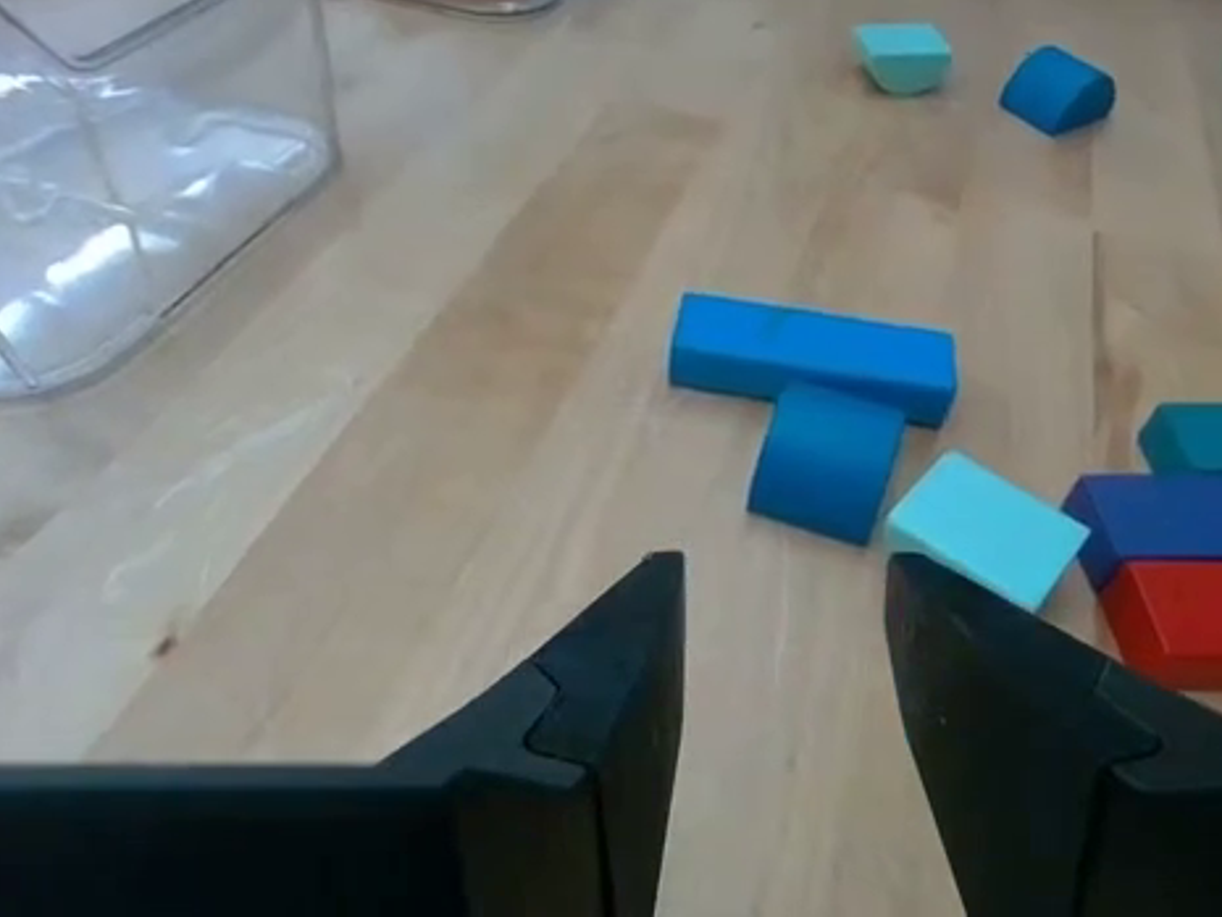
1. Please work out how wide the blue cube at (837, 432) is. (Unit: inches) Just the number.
1.1
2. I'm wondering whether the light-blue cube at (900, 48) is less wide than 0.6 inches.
no
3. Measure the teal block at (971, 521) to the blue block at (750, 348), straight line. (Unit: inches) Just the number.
2.9
